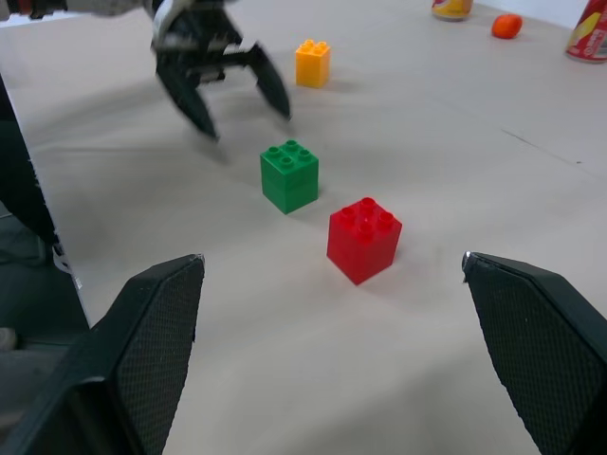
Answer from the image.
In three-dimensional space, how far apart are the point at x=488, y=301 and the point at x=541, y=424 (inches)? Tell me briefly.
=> Straight line: 1.0 in.
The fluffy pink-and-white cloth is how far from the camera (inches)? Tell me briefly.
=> This photo doesn't show any fluffy pink-and-white cloth.
